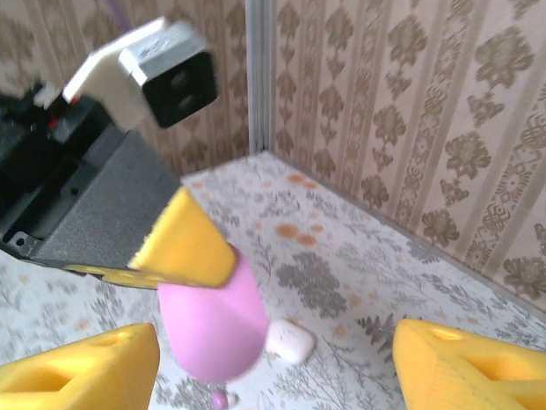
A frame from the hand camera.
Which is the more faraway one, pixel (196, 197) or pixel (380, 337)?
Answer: pixel (196, 197)
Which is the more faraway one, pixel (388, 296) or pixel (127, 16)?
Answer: pixel (127, 16)
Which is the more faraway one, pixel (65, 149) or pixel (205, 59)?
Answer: pixel (205, 59)
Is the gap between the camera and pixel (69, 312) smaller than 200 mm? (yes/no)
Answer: no
